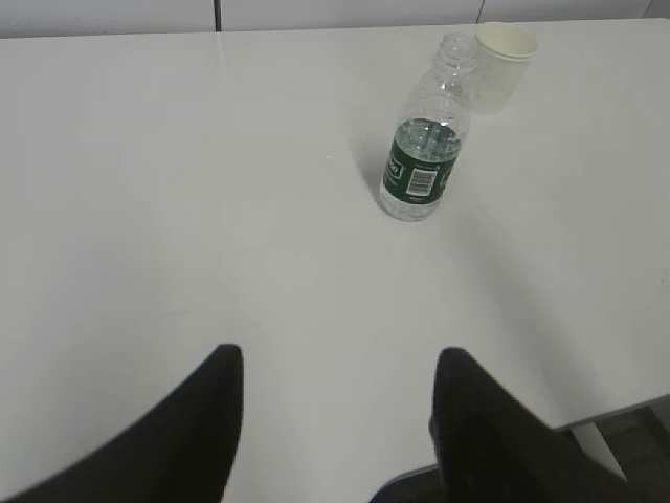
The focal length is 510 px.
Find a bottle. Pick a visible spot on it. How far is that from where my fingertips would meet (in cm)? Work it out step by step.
Where the fingertips would meet: pixel (346, 386), depth: about 12.0 cm
Bottle: pixel (431, 131), depth: about 38.5 cm
Ahead = object depth - fingertip depth = 38.5 - 12.0 = 26.5 cm
Right of the fingertips: about 7.0 cm
Down from the fingertips: about -11.2 cm
Straight-line distance = sqrt(ahead^2 + right^2 + down^2) = sqrt(26.5^2 + 7.0^2 + (-11.2)^2) = 29.6 cm
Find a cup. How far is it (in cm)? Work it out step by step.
Position in the image: (506, 51)
Opposite edges: (500, 109), (507, 23)
Size in the image = sqrt((507 - 500)^2 + (109 - 23)^2) = 86 px
Real size: about 9.2 cm
Depth = focal length * real size / size in the image = 510 * 9.2 / 86 = 54.6 cm
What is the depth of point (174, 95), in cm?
57.1
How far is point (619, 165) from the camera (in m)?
0.547
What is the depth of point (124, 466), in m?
0.071
